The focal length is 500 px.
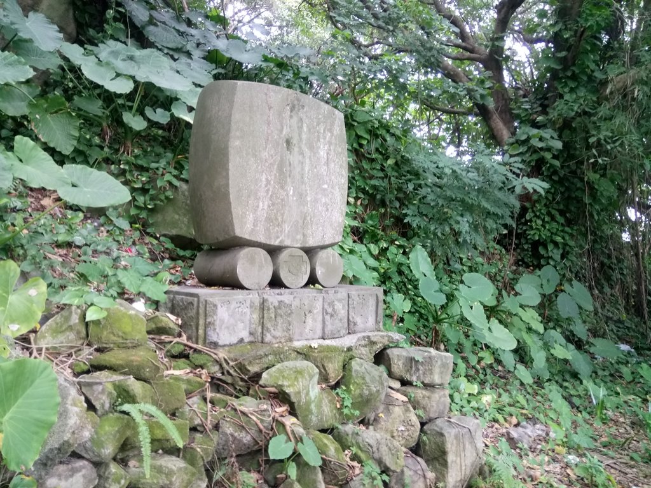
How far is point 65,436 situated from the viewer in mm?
1673

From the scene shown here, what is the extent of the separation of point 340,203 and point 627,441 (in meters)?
3.13

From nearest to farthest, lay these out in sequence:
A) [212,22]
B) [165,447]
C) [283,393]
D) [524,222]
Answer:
[165,447]
[283,393]
[212,22]
[524,222]

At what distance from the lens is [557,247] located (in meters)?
6.13

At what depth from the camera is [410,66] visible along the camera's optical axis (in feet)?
18.0

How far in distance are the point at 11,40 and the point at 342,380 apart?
11.0 ft

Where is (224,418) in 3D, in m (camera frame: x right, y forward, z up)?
(-0.47, 2.33, -0.81)

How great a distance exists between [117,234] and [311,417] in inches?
75.0

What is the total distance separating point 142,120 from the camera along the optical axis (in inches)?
154

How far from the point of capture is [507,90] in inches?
267

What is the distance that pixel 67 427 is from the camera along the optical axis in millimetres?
1678

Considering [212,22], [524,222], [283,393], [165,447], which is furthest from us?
[524,222]

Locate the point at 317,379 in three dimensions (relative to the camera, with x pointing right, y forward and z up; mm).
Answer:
(-44, 2748, -748)

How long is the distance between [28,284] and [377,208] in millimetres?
3755

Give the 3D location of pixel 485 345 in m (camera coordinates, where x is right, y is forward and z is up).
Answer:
(1.62, 5.06, -1.03)

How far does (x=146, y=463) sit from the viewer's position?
1779mm

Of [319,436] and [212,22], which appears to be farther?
[212,22]

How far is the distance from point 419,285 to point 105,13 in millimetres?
3907

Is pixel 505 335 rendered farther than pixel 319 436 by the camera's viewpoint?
Yes

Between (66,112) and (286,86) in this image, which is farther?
(286,86)

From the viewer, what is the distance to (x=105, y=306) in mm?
2256

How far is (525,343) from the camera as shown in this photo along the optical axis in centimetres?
499

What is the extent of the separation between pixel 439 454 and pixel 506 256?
11.7ft
